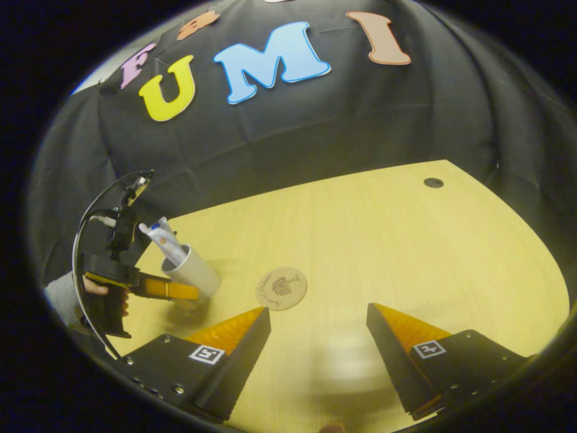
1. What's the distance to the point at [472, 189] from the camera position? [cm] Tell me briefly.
Its depth is about 31.3 cm.
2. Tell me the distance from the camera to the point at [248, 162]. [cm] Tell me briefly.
Approximately 64.5 cm.
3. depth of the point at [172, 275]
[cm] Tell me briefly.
Looks like 28.4 cm.
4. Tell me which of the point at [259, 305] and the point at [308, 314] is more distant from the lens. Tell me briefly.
Looks like the point at [259, 305].
